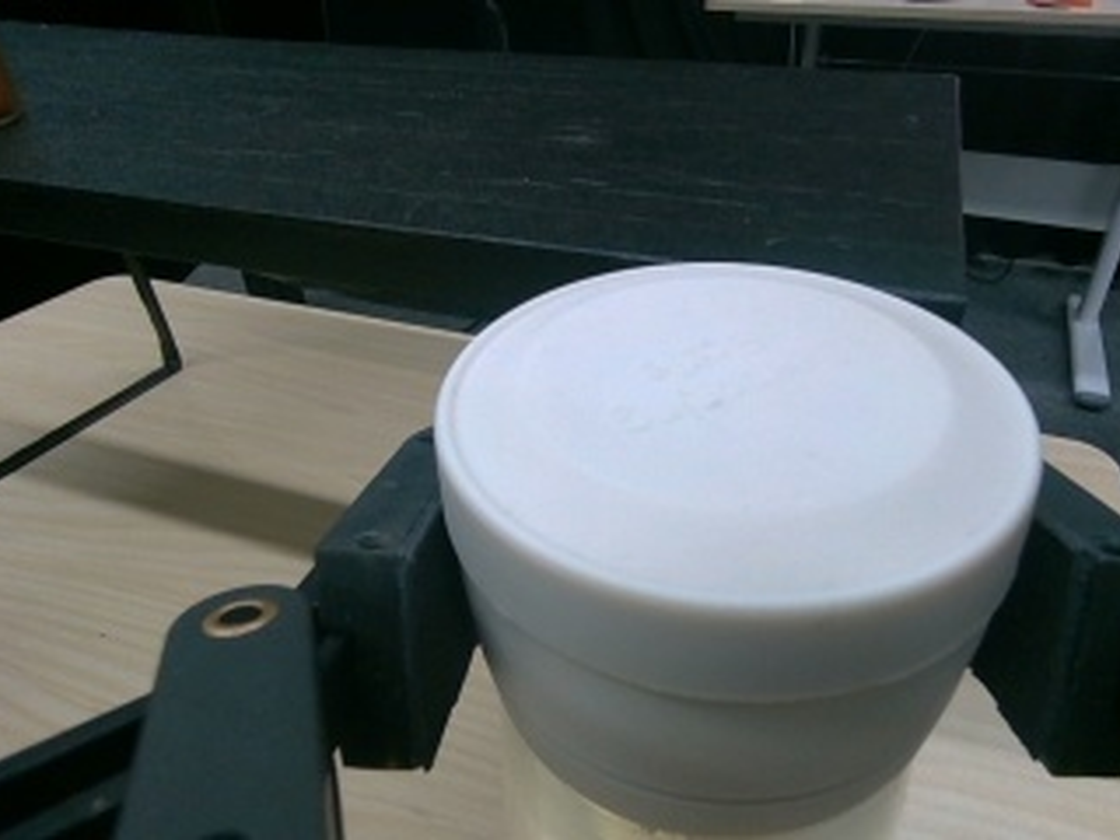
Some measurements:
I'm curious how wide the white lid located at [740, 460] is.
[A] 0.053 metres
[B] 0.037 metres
A
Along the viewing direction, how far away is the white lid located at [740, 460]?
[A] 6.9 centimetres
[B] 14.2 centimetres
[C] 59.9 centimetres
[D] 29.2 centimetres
A
